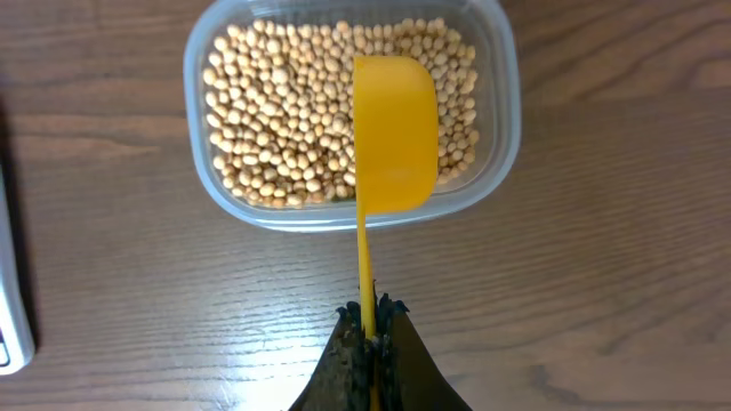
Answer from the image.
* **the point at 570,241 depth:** 26cm.
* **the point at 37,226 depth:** 25cm.
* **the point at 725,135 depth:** 26cm.
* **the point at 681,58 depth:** 25cm.
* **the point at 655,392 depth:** 26cm.
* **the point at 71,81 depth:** 24cm.
